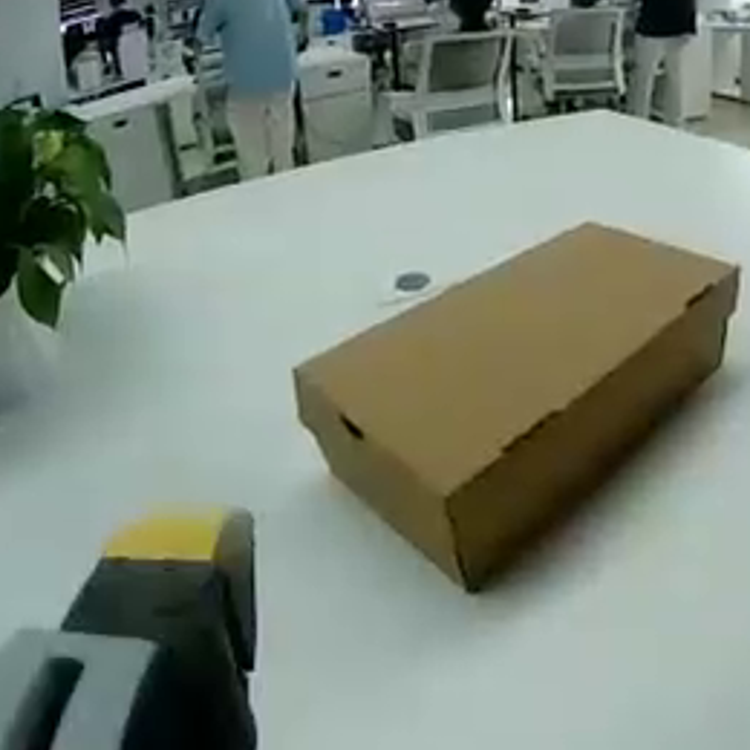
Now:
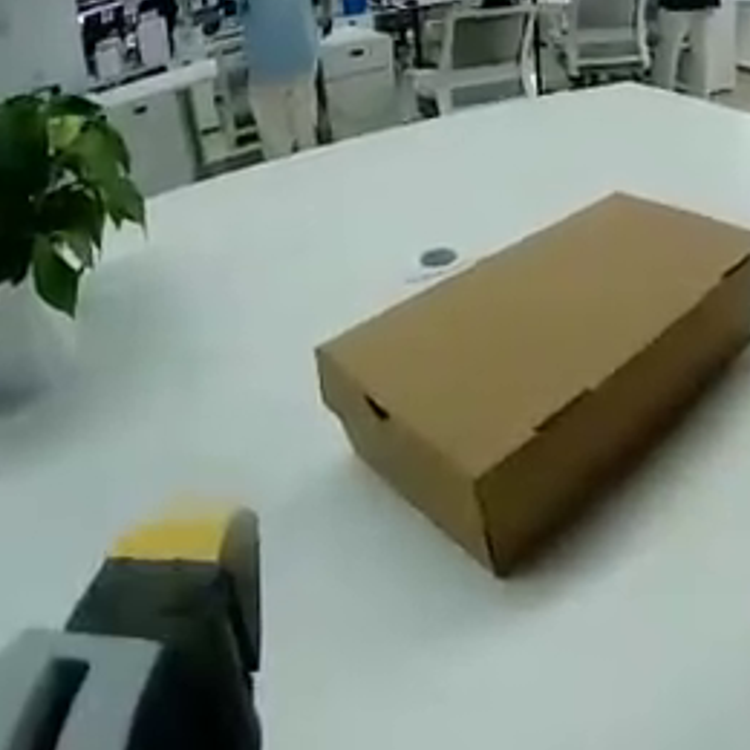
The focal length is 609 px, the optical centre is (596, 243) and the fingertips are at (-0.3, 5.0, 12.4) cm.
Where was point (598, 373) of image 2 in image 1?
[565, 396]
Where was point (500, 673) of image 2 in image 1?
[472, 683]
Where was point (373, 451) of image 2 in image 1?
[347, 469]
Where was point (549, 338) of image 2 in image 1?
[518, 363]
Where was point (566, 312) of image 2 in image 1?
[535, 338]
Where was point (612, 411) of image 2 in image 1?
[577, 434]
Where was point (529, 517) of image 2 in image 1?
[497, 534]
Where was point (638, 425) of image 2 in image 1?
[603, 447]
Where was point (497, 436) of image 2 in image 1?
[466, 456]
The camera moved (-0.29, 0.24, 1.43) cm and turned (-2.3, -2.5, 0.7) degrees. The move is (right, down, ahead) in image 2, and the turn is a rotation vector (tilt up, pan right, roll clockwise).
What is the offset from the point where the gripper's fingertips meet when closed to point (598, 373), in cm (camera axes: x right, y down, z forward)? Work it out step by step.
Same point in image 1: (565, 396)
Lens distortion: small
Corrected for the turn = (565, 396) rotated by (2.3, 2.5, -0.7) degrees = (593, 370)
Parallax in x = 593 - 598 = -5 px, too small to triangulate
Estimated depth ≈ 31.9 cm
Right of the camera = (x - centre x) × depth / focal length = (598 - 596) × 31.9 / 609 = 0.1 cm
Down from the camera = (y - centre y) × depth / focal length = (373 - 243) × 31.9 / 609 = 6.8 cm
Offset = (right, down, depth) - fingertips = (0.1, 6.8, 31.9) - (-0.3, 5.0, 12.4) = (0.4, 1.8, 19.5) cm
Would closing now pinch that exact spot? no
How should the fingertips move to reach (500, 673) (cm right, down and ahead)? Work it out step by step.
Same point in image 1: (472, 683)
Lens distortion: too large to triangulate
Estimated depth ≈ 24.3 cm
Right of the camera ≈ -4.8 cm
Down from the camera ≈ 21.2 cm
Offset = (right, down, depth) - fingertips = (-4.8, 21.2, 24.3) - (-0.3, 5.0, 12.4) = (-4.5, 16.2, 11.9) cm
Would closing now pinch that exact spot? no
